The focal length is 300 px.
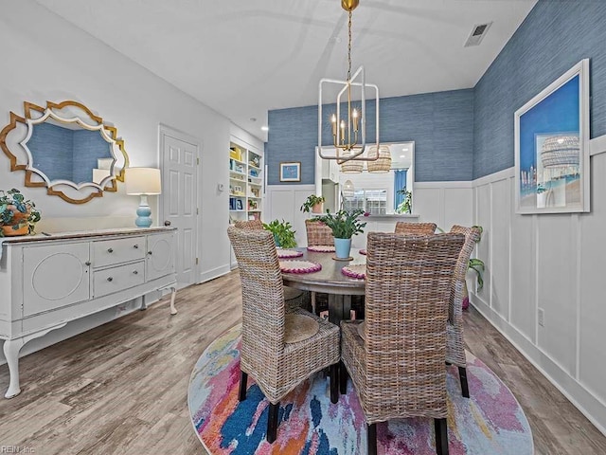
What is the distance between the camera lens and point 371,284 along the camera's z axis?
1.22 metres

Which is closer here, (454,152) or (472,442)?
(472,442)

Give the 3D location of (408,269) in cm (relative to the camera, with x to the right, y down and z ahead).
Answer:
(42, 17, 120)

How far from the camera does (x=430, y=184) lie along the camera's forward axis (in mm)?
4012

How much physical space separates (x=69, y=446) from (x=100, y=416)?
0.68 feet

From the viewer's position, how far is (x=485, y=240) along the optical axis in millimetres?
3303

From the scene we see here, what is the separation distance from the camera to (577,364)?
1.75m

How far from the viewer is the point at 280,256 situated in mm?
2221

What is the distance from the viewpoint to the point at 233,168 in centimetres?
557

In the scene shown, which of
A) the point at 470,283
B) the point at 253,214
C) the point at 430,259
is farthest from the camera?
the point at 253,214

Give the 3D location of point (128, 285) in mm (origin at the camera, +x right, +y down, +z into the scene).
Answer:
(-1480, 493, 2561)

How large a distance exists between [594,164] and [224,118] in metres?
4.69

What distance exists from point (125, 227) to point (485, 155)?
156 inches

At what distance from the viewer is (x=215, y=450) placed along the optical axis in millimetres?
1350

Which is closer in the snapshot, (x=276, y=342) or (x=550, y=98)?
(x=276, y=342)

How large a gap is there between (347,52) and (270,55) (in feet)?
2.54

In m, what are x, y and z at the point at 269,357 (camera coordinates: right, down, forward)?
(-0.16, 0.62, 1.44)

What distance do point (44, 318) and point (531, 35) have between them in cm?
402

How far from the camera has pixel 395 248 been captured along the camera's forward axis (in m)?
1.16

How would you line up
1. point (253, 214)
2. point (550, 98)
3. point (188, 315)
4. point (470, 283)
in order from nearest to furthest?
point (550, 98) < point (188, 315) < point (470, 283) < point (253, 214)

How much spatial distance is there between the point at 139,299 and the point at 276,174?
253 cm

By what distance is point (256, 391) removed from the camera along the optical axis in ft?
5.93

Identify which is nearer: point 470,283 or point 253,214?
point 470,283
